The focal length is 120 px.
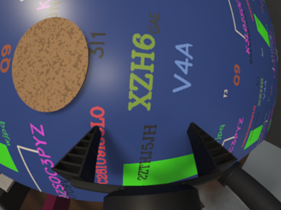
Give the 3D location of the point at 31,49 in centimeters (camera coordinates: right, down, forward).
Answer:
(-11.4, -5.7, 7.1)

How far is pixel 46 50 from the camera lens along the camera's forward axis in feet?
0.255

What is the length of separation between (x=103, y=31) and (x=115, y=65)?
0.037 m

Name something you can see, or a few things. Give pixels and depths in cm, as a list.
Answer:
- coaster (50,64): 8.3 cm

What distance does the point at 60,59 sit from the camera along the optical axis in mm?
85

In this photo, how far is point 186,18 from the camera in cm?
10.7

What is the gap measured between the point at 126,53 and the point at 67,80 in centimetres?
6.3

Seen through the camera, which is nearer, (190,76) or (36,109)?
(36,109)

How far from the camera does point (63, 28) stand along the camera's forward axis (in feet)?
0.252

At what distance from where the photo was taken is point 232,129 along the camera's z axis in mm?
180

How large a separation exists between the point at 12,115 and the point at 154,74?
18.9 cm

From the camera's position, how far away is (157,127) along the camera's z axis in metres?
0.131

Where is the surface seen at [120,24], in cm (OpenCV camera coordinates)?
(-1.9, -8.0, 9.4)

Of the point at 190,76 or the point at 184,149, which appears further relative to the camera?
the point at 184,149

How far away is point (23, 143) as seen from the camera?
0.307 ft

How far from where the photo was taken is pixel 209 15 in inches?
4.43

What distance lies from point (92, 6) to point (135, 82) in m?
0.096

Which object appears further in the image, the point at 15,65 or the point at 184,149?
the point at 184,149
